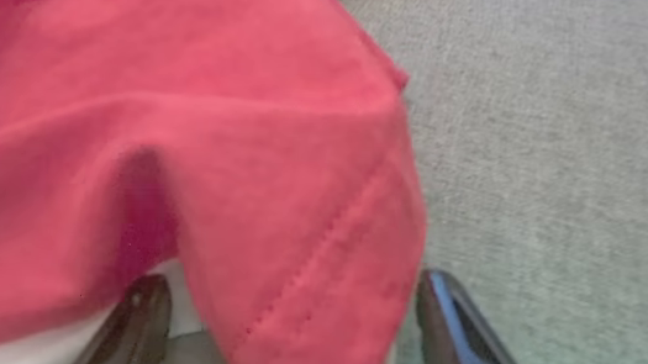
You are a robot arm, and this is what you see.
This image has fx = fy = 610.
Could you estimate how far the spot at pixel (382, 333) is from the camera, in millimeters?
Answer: 89 millimeters from the camera.
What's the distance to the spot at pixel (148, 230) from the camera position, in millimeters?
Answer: I'd say 99 millimeters.
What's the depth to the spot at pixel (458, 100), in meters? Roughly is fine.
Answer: That's 0.16 meters.
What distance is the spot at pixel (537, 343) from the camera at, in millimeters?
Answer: Close to 113 millimeters.
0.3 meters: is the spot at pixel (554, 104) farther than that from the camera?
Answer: no
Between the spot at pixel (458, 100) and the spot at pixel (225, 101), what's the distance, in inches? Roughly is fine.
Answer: Approximately 3 inches.
